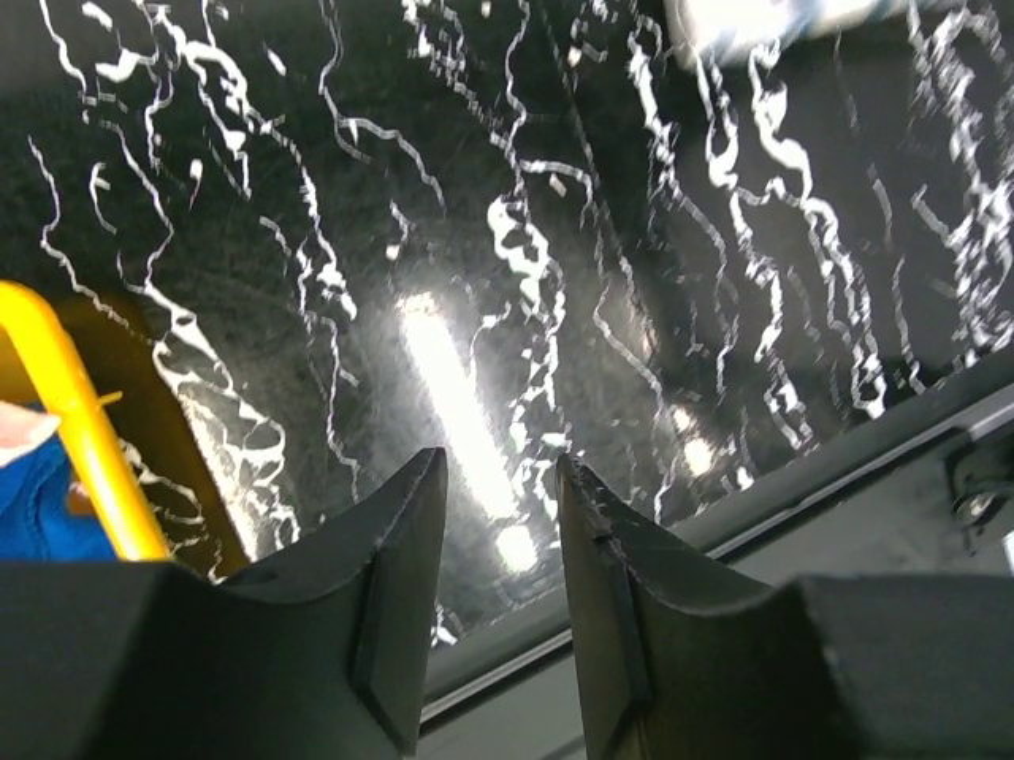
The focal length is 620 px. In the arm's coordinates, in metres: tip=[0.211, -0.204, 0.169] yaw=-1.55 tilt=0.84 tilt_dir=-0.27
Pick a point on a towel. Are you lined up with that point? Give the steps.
Towel: pixel (40, 529)
Going straight down, the gripper lands at: (405, 402)
Gap right in the picture ≈ -0.138 m
Gap up in the picture ≈ -0.039 m
Picture right, in the arm's axes = (cos(yaw), sin(yaw)) = (cos(-1.55), sin(-1.55)) = (0.021, -1.000)
Picture up, in the arm's axes = (-sin(yaw), cos(yaw)) = (1.000, 0.021)
Move = gap right × picture right + gap up × picture up = -0.138 × (0.021, -1.000) + (-0.039) × (1.000, 0.021) = (-0.042, 0.137) m
New position = tip + move = (0.211, -0.204) + (-0.042, 0.137) = (0.169, -0.067) m
Length of the move = √((-0.042)² + 0.137²) = 0.143 m
Lined up (within 0.02 m)? 0.143 ≥ 0.02, so no
